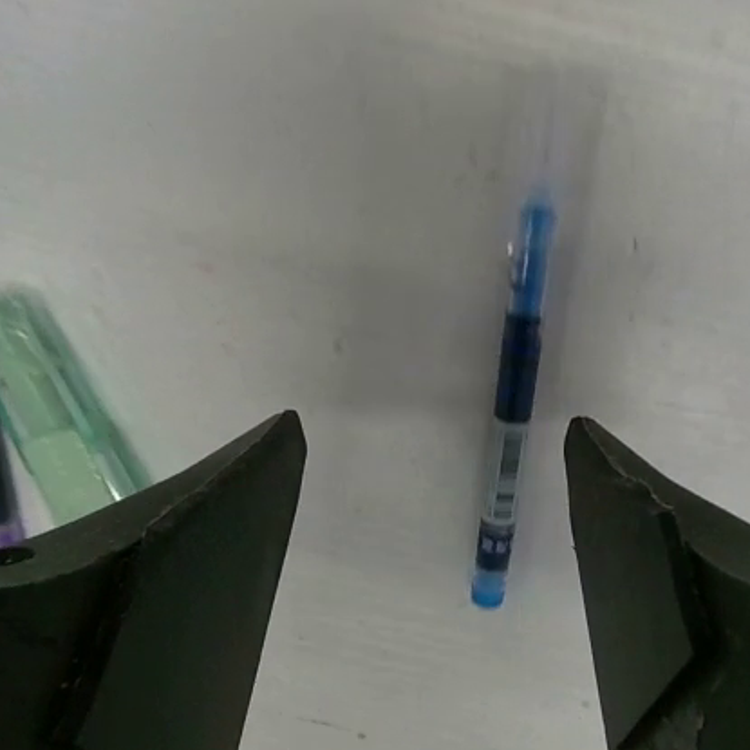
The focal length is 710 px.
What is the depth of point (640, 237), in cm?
16.9
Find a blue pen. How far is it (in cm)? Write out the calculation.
Pixel: (521, 351)
Edges: (490, 608), (552, 88)
Span in the image = sqrt((552 - 490)^2 + (608 - 88)^2) = 524 px
Physical span ≈ 13.9 cm
Distance = focal length * physical span / span in the image = 710 * 13.9 / 524 = 18.8 cm
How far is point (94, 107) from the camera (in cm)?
16.9
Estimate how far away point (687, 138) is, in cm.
16.1
